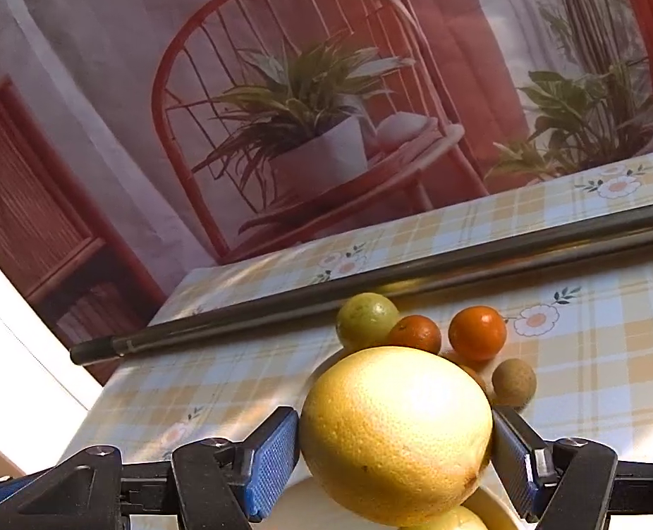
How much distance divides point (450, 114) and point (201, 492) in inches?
30.91

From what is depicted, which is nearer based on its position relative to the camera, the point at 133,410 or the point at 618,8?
the point at 133,410

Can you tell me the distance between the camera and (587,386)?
266mm

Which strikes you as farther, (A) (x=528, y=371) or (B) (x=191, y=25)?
(B) (x=191, y=25)

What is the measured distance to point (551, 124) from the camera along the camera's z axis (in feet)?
2.681

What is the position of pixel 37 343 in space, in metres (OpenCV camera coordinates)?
(-0.786, 0.197, 1.259)

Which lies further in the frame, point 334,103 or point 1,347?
point 1,347

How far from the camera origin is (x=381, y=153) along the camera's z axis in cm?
77.9

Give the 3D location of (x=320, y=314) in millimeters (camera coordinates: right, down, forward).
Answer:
(-6, 44, 470)

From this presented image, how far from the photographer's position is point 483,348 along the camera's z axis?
0.310 m

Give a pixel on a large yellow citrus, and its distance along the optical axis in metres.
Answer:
(396, 436), 0.118 metres

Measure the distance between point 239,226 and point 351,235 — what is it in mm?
267

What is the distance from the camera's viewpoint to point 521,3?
0.723 meters

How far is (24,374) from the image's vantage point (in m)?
1.206

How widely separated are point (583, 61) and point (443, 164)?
1.033ft

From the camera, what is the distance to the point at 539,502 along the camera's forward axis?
8.9 cm

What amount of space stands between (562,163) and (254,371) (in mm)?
671

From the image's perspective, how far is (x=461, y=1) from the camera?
2.332 ft

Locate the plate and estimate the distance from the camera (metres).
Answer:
[335,528], 0.270 metres
